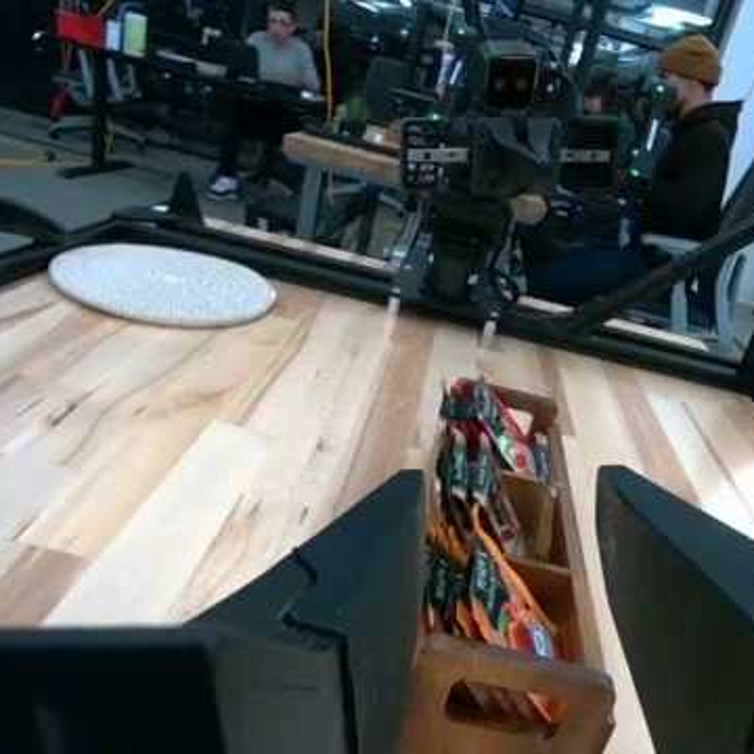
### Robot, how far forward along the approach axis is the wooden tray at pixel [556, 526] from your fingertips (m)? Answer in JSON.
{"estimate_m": 0.208}

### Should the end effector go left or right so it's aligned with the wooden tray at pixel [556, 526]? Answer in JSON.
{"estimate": "right"}

